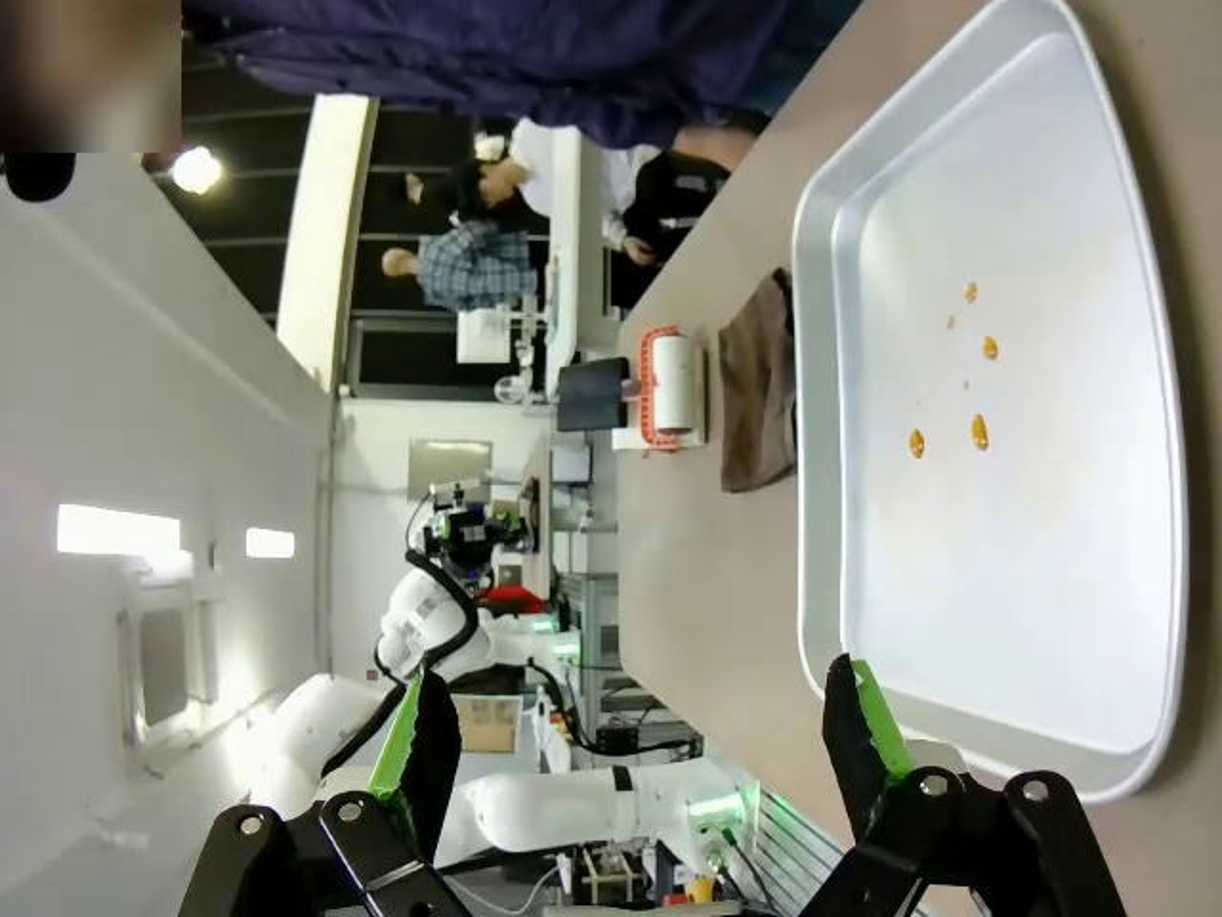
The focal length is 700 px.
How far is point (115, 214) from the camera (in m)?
2.13
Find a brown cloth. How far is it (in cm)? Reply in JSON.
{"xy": [757, 342], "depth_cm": 59.5}
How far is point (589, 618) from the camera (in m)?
2.47
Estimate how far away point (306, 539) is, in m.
5.12
